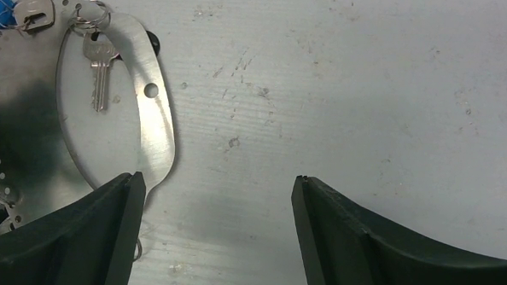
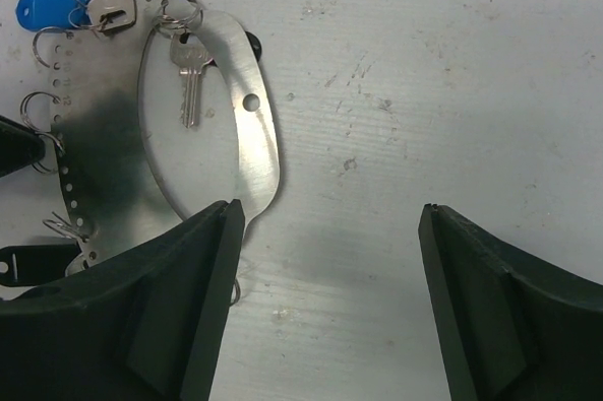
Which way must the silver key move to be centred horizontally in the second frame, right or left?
right
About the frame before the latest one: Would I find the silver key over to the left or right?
left
